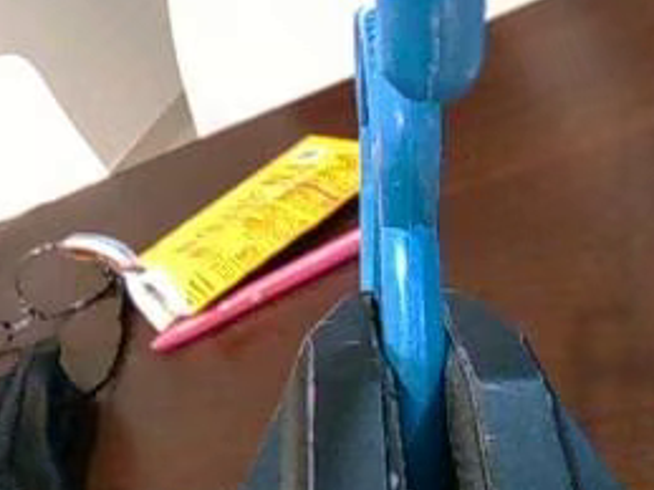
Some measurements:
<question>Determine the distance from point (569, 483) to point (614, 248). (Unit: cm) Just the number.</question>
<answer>27.4</answer>
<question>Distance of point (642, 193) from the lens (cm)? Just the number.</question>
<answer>35.5</answer>
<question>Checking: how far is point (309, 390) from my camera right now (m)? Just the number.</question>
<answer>0.085</answer>
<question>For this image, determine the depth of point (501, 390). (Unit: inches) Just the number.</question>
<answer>3.3</answer>
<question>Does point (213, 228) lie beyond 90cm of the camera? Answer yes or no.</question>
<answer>No.</answer>
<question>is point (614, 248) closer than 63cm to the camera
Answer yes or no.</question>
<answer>Yes.</answer>
